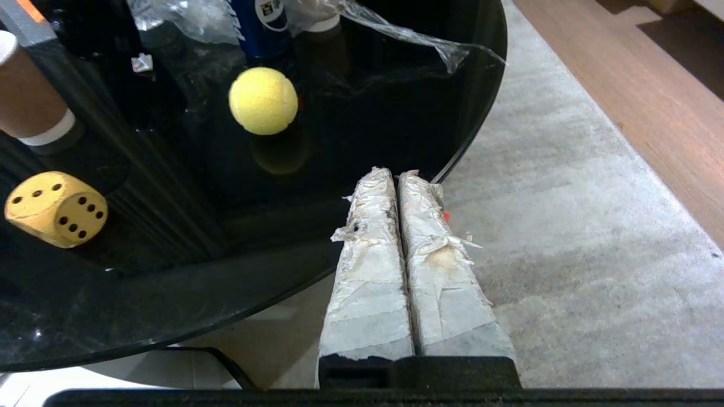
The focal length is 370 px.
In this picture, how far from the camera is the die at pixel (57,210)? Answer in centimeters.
29.3 cm.
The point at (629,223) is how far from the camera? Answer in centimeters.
76.3 cm.
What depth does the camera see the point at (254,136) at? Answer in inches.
15.3 in.
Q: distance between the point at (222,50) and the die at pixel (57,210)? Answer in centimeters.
28.5 cm.
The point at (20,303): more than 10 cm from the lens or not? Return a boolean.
True
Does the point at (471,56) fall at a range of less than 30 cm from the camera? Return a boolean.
False
